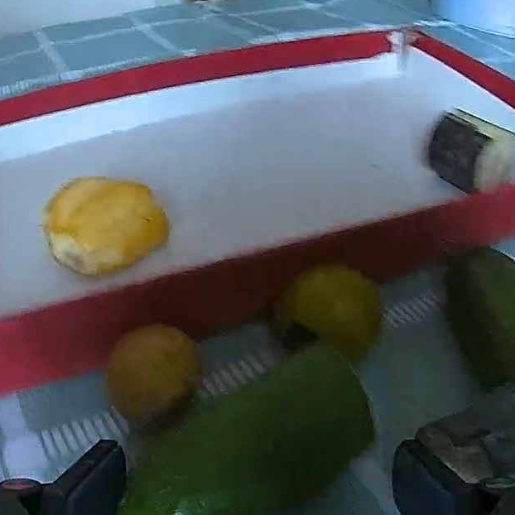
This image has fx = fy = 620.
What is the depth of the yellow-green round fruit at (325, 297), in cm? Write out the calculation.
True size ≈ 3.1 cm
Endpoints: (295, 278), (380, 333)
Apparent size = √((380 - 295)² + (333 - 278)²) = 101 px
Depth = focal length × true size / apparent size = 620 × 3.1 / 101 = 19.0 cm
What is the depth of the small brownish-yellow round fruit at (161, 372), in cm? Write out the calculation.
True size ≈ 2.8 cm
Endpoints: (107, 390), (200, 360)
Apparent size = √((200 - 107)² + (390 - 360)²) = 98 px
Depth = focal length × true size / apparent size = 620 × 2.8 / 98 = 17.7 cm
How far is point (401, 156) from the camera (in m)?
0.310
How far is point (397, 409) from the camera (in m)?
0.188
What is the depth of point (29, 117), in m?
0.313
